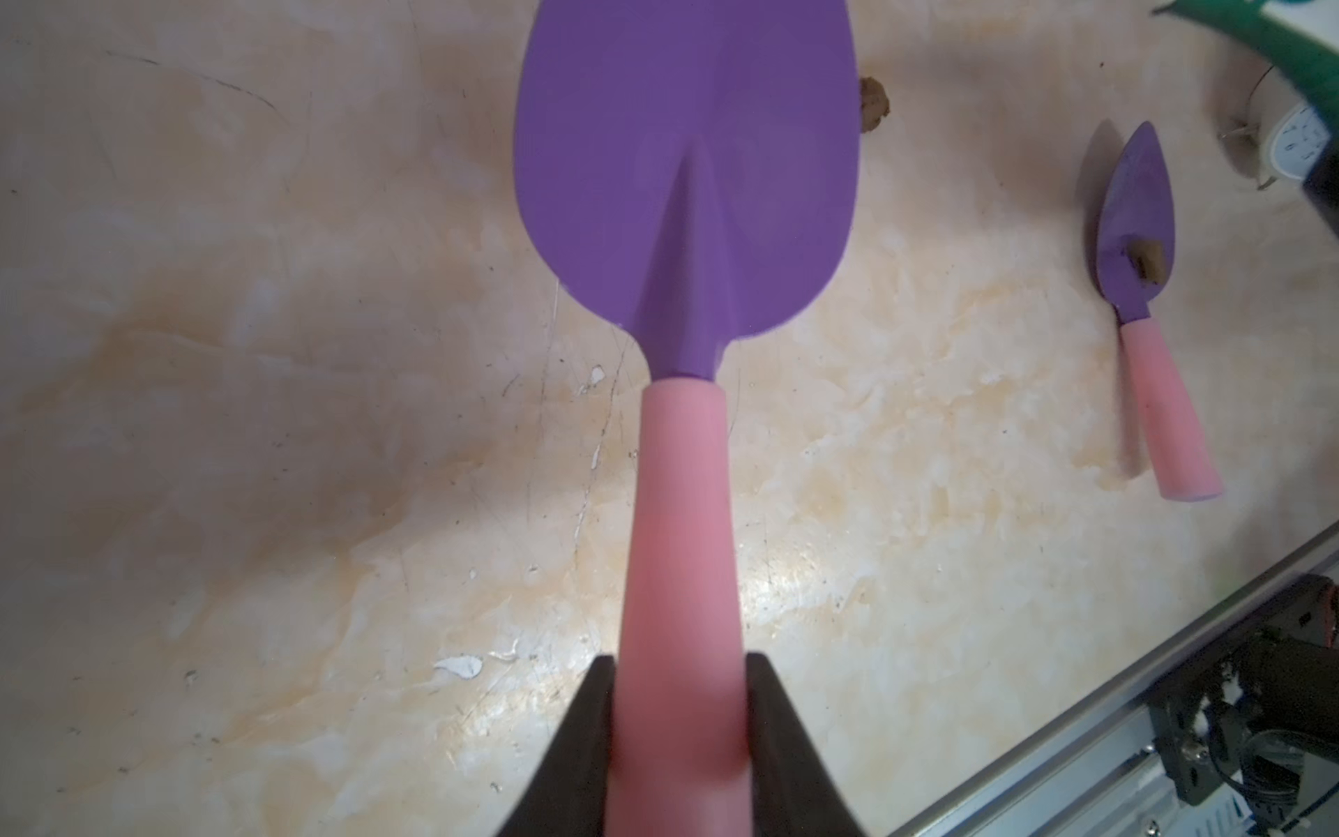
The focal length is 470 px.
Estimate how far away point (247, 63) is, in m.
0.169
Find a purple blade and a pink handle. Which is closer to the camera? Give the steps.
Purple blade: at (690, 109), depth ~ 9.2 cm
Pink handle: at (1174, 434), depth ~ 26.9 cm
Depths: 9.2 < 26.9
Answer: purple blade
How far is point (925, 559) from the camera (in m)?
0.249
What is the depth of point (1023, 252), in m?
0.277
